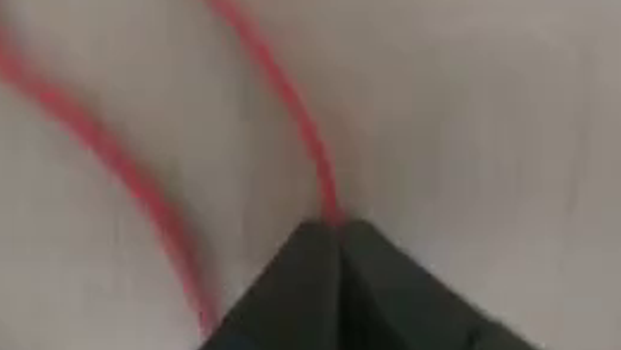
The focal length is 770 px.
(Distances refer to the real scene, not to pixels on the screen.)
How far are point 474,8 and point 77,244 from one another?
63 mm

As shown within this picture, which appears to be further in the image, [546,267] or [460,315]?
[546,267]

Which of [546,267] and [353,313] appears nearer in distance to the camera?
[353,313]

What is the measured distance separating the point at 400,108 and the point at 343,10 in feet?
0.050

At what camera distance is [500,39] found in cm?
9.9

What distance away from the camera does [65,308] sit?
11.2 cm

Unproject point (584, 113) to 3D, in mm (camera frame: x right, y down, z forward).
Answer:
(36, -8, 104)

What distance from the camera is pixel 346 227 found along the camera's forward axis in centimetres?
10.1

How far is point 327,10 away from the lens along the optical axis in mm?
96

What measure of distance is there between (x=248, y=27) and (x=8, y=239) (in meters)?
0.046

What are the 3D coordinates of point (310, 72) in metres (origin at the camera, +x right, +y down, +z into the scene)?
(0.000, -0.013, 0.099)

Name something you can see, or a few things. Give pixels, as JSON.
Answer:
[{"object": "red rubber band", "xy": [258, 60]}]

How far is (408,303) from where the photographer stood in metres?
0.077

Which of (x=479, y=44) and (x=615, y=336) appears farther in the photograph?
(x=615, y=336)

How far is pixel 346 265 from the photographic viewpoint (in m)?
0.087

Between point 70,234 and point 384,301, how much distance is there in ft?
0.165

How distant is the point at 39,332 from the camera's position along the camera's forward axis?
0.370 feet

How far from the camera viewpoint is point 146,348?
0.378 feet
